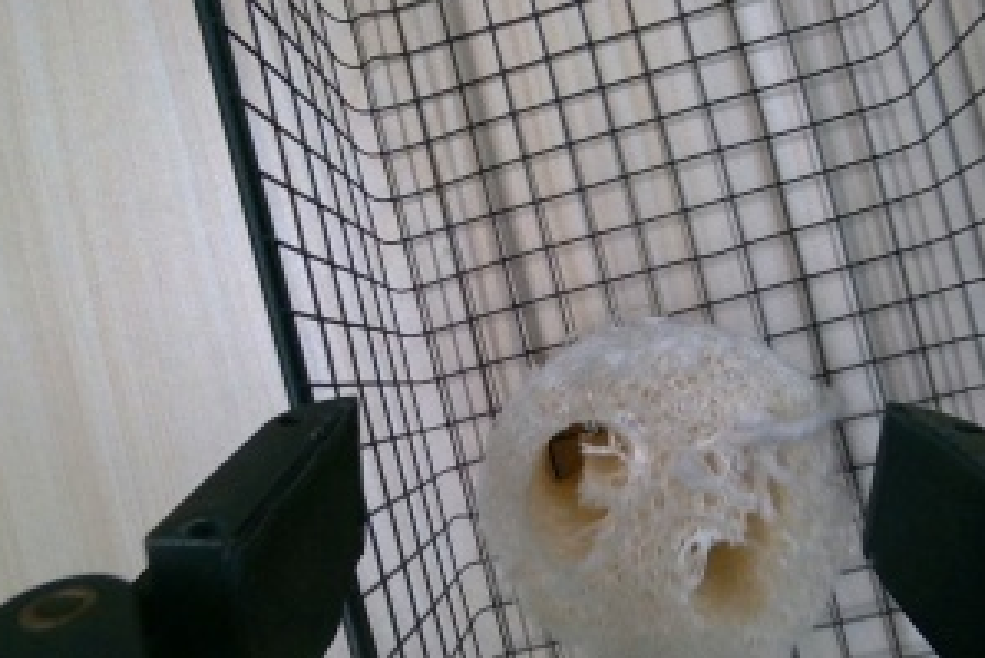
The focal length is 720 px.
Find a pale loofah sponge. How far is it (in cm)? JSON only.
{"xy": [669, 510], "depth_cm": 11.9}
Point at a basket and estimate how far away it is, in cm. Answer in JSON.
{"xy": [834, 173], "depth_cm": 19.3}
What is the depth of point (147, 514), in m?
0.213
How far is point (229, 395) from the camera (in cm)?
21.0
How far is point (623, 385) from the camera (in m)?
0.116
